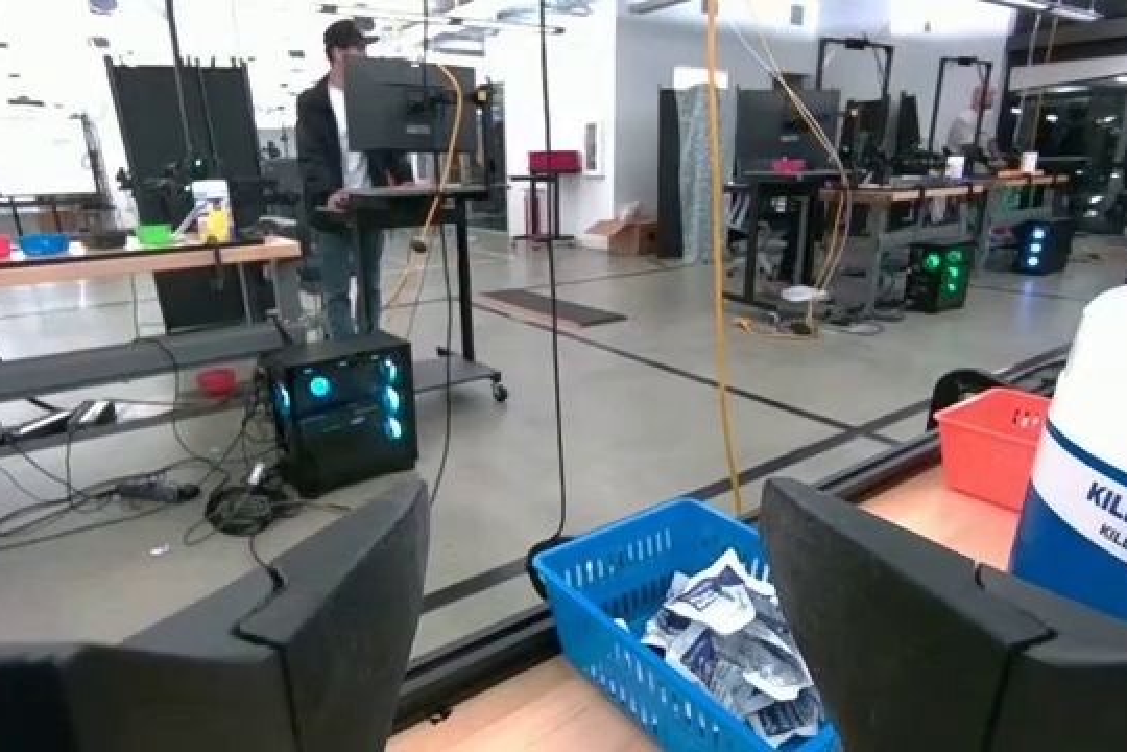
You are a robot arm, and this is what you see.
To get to the blue basket near column 610, row 571 in this view, which way must the computer tower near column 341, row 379 slide, left or right?
=> right
Would you say the computer tower is narrower than 30 centimetres? Return a boolean.
=> false
With respect to the computer tower, where is the blue basket near column 610, row 571 in depth from the camera: closer or farther?
=> closer
In screen terms, is the blue basket near column 610, row 571 up or down from the computer tower?
=> down
